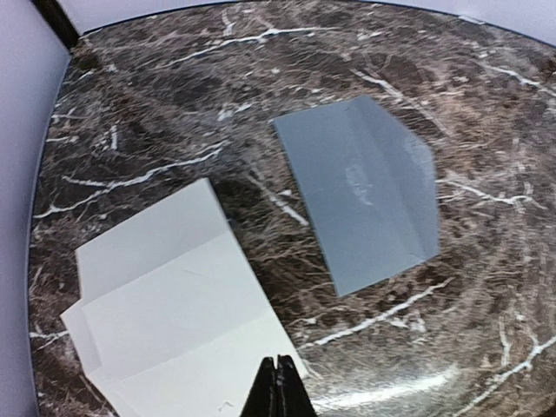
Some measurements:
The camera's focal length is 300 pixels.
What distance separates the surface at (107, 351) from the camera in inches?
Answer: About 10.9 inches.
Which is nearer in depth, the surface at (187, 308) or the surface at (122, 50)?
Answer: The surface at (187, 308).
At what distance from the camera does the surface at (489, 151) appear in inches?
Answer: About 13.4 inches.
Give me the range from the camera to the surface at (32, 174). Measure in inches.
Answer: About 13.5 inches.
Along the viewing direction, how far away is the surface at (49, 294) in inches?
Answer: About 11.7 inches.
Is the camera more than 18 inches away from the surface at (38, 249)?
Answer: No.
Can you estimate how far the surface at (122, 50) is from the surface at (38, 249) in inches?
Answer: About 12.9 inches.
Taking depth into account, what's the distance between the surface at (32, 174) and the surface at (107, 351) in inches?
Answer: About 11.0 inches.
